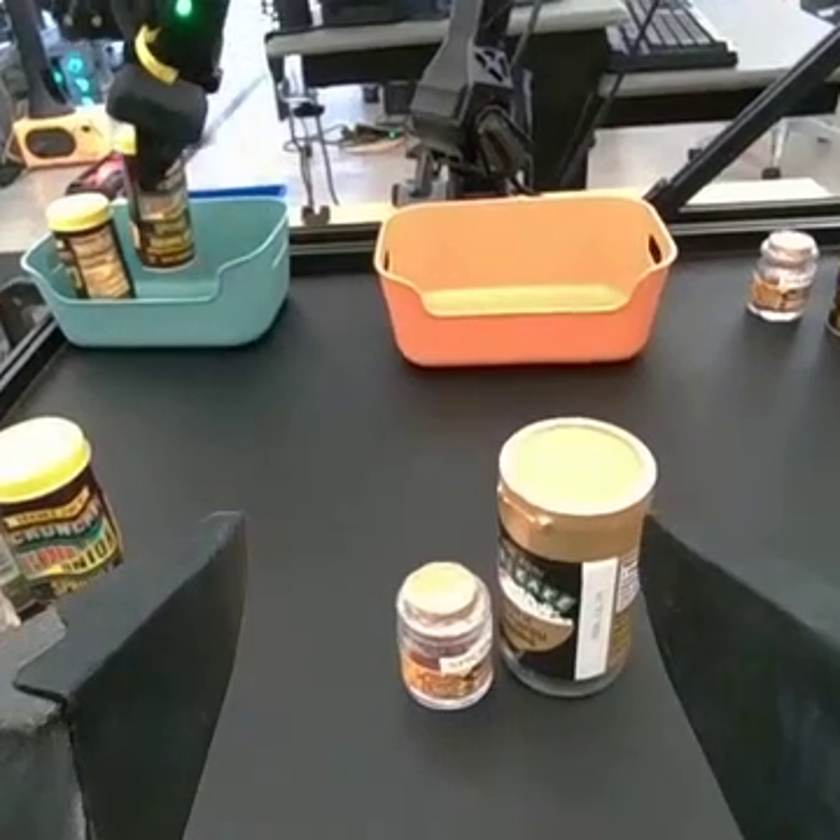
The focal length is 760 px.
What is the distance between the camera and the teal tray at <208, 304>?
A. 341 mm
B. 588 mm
B
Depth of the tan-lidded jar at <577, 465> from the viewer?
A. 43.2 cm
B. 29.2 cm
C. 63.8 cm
B
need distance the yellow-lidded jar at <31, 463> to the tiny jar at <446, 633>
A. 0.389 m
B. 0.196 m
B
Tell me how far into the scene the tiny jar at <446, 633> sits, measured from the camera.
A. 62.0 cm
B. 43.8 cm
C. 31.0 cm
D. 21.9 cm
C
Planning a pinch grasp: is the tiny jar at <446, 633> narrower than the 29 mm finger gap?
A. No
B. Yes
A
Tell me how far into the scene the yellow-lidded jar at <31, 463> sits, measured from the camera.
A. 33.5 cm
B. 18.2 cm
A
